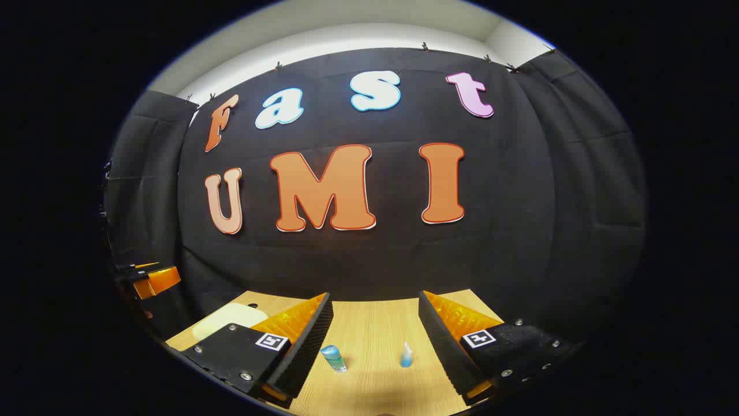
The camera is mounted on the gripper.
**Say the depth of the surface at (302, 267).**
27.0 inches

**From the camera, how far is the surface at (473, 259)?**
26.2 inches

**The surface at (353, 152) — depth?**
23.5 inches

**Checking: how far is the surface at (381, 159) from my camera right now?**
23.7 inches

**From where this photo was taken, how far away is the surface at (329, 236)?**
25.8 inches

